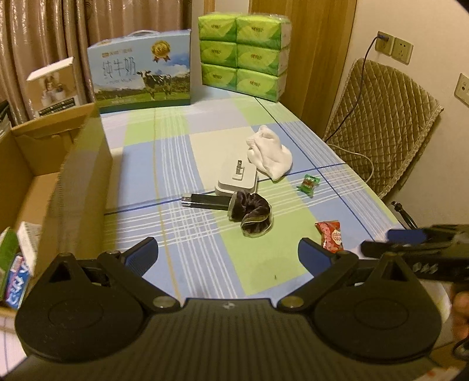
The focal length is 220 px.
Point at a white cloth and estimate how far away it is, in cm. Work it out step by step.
Pixel: (267, 154)
Opposite edges: (251, 135), (286, 171)
Size in pixels = √((286 − 251)² + (171 − 135)²) = 50 px
Physical size ≈ 8.9 cm
Depth = focal length × physical size / size in pixels = 220 × 8.9 / 50 = 39.2 cm
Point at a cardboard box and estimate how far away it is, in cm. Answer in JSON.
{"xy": [56, 159], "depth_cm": 33.3}
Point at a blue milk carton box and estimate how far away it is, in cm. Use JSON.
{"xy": [142, 69], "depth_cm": 47.0}
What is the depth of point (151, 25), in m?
1.059
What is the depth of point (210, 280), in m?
0.246
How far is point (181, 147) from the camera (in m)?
0.430
